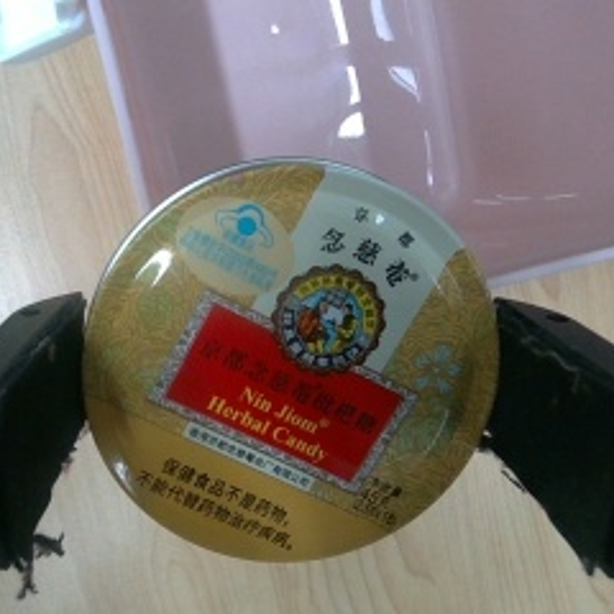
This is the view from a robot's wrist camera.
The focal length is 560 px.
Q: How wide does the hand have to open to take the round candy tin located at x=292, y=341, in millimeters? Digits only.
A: 64
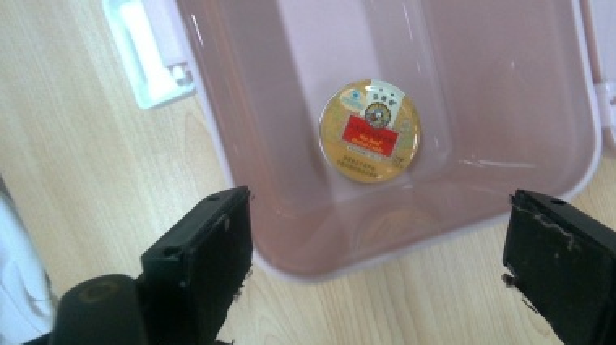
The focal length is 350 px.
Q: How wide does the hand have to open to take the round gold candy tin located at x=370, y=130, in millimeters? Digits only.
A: 69
